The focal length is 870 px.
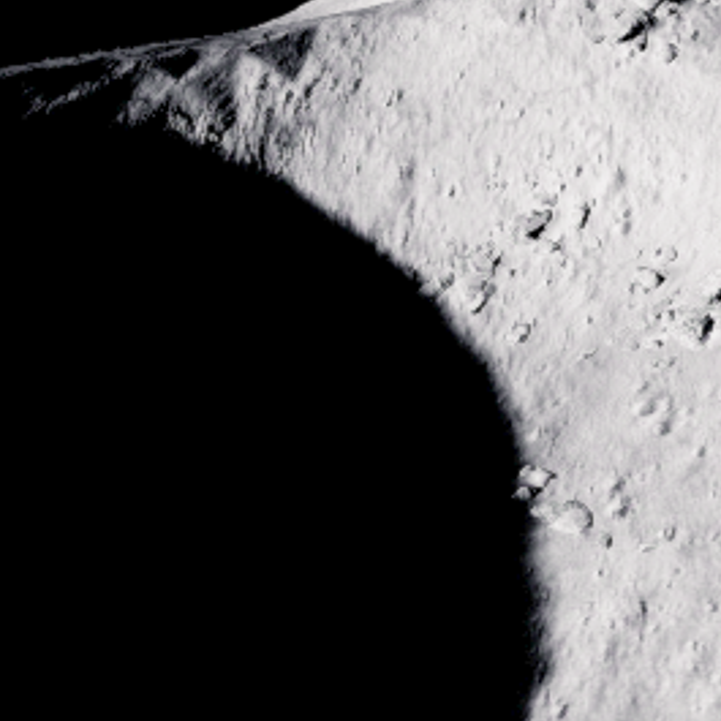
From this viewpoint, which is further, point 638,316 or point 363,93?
point 363,93

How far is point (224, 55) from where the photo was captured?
163 ft

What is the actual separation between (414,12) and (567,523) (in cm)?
3382

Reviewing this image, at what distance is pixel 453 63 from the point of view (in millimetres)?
41435

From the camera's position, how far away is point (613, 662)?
16.2 m

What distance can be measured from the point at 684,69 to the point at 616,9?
19.4ft

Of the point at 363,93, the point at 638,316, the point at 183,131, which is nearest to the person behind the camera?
the point at 638,316

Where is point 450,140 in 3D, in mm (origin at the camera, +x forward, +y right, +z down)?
(38712, 4117, -9766)

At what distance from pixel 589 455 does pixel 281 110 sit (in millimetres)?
28689

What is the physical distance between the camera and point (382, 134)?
41.0 m

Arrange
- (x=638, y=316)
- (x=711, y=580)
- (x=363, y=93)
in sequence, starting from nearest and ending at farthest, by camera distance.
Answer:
(x=711, y=580)
(x=638, y=316)
(x=363, y=93)

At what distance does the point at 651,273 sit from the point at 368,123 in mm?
18584

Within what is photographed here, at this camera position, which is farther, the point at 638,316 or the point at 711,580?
the point at 638,316

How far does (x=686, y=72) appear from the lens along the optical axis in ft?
110

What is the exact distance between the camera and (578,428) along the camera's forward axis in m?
24.3

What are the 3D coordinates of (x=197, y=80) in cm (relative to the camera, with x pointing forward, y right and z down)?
(4860, -875, -1534)

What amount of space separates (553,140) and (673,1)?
26.9 feet

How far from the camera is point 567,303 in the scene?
29.6 m

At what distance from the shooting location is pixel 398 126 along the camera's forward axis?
4088 centimetres

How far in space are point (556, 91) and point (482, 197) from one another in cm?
585

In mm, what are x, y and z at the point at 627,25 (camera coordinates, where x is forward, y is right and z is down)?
(36440, 11321, -14054)

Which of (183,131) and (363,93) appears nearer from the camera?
(363,93)

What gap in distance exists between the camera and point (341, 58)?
4600 cm
